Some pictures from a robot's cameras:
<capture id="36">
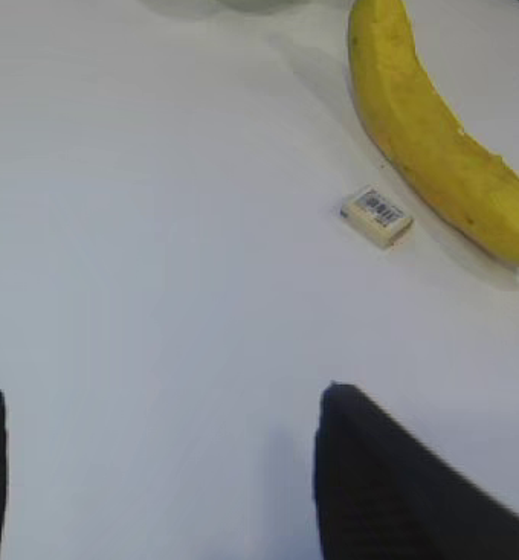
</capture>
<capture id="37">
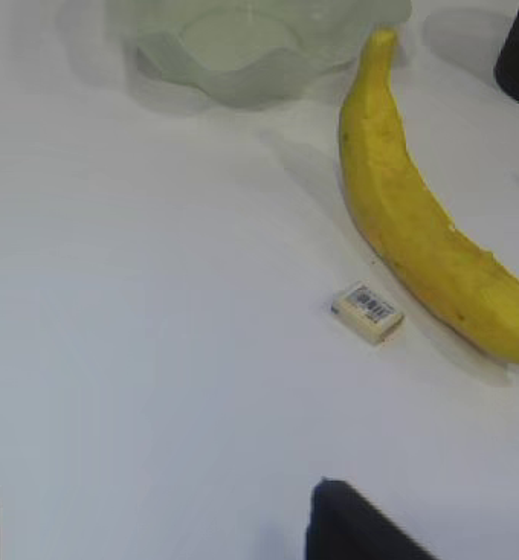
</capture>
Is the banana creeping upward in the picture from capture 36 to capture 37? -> No.
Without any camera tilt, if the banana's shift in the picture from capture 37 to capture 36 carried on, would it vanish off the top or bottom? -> Top.
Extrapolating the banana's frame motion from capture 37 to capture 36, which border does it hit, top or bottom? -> Top.
